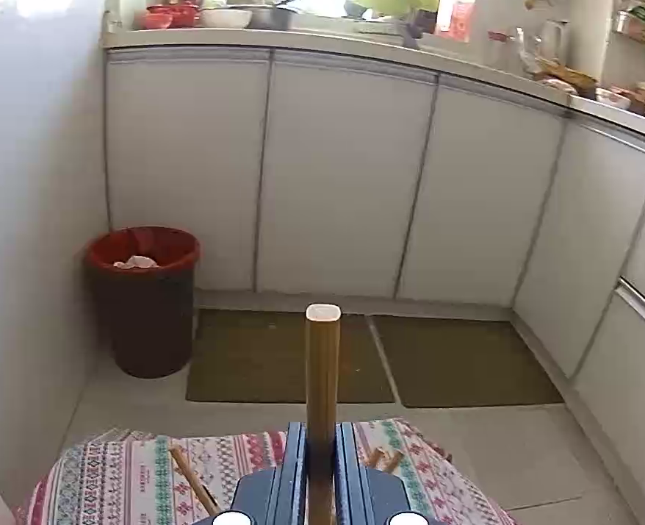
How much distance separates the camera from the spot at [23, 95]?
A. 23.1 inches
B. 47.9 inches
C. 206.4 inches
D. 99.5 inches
A
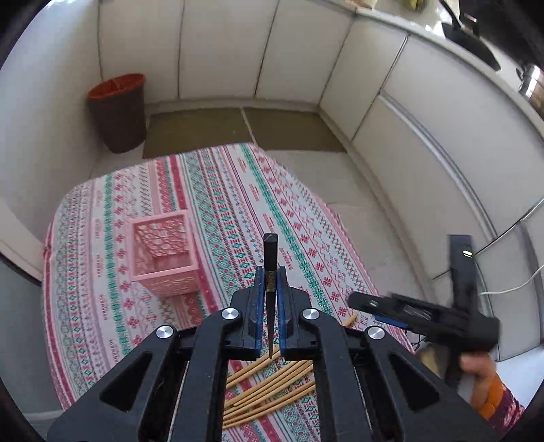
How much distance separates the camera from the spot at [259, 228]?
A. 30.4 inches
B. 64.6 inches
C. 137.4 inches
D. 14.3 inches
D
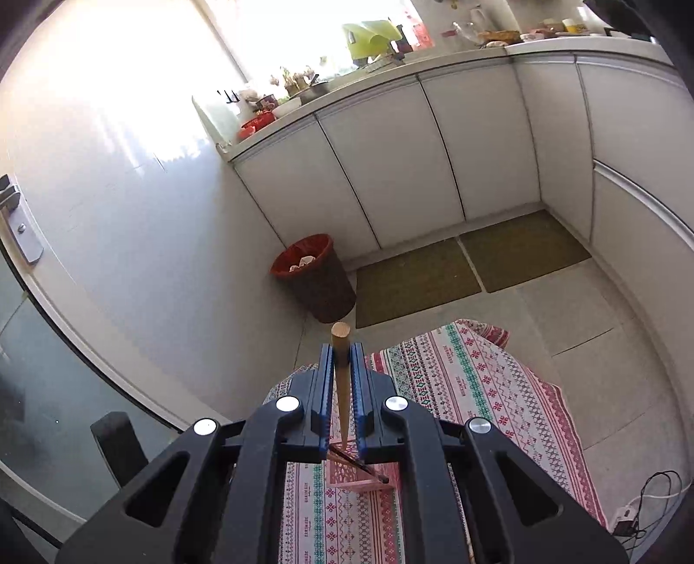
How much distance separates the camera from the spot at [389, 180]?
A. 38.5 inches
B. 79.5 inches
A
